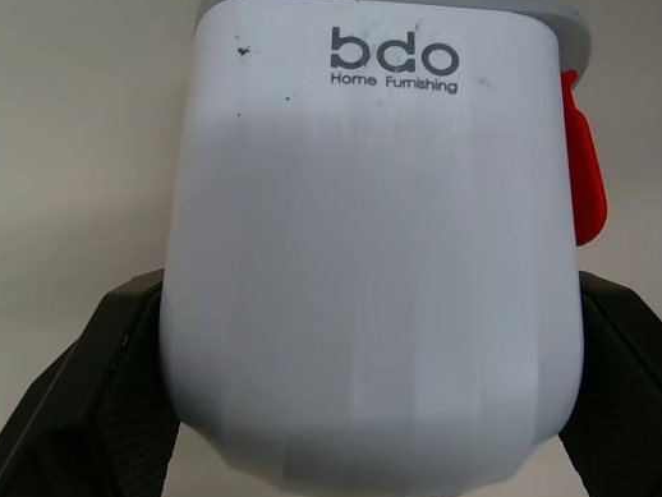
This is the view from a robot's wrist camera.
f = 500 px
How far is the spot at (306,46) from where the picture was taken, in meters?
The depth is 0.074 m.
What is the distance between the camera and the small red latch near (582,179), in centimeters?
It's about 8.5 cm away.
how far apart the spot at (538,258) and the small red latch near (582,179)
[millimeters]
I'd say 24 mm.
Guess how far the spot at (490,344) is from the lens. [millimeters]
That's 64 mm.
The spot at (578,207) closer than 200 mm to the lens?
Yes
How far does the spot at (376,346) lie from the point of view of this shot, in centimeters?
It's 6.3 cm away.
